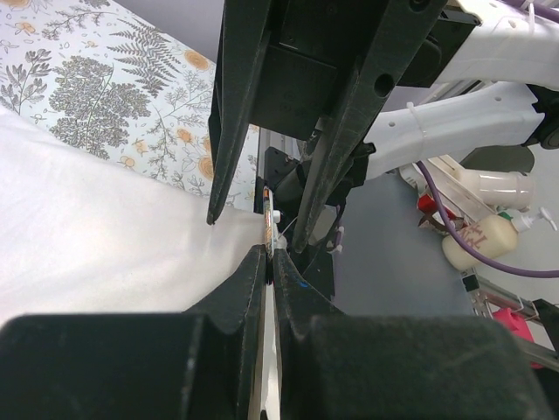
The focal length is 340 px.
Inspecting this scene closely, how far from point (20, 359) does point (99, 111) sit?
40.6 cm

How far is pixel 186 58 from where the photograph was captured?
0.53 metres

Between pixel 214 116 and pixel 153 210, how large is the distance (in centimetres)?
13.1

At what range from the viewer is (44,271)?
0.24 metres

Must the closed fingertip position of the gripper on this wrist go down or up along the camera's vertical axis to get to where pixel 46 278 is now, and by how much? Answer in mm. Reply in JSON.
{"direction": "down", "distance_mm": 28}

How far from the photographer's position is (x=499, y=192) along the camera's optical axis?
0.75 metres

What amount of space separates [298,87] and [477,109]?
289 millimetres

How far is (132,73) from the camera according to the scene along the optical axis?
0.44m

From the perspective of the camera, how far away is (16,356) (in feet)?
0.10

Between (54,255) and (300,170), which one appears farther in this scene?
(300,170)

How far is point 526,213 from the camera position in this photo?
755mm

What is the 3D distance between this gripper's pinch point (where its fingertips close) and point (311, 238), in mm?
317

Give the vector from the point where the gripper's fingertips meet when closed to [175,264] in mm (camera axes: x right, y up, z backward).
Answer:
(-79, -24, -132)

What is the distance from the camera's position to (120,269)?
0.26 metres

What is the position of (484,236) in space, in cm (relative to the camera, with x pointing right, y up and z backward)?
(40.3, -4.5, -64.6)

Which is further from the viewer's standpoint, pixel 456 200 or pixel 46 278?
pixel 456 200

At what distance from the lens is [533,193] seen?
2.426 feet

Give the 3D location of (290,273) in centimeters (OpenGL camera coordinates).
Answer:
(0.6, -1.9, -11.0)

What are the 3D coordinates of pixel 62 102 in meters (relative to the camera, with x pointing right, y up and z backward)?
(-0.221, 0.116, -0.356)

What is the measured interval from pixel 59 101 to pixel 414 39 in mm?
358

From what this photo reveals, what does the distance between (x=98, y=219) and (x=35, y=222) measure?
42 millimetres

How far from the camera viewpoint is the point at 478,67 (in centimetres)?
28.8

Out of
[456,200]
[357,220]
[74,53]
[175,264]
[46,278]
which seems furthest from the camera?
[456,200]

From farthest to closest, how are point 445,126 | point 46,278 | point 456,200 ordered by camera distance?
point 456,200
point 445,126
point 46,278

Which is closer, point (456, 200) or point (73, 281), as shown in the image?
point (73, 281)

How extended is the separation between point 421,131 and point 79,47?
41.3 centimetres

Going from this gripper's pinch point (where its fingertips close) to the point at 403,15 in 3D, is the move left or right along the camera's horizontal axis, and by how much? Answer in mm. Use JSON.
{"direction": "right", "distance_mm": 52}
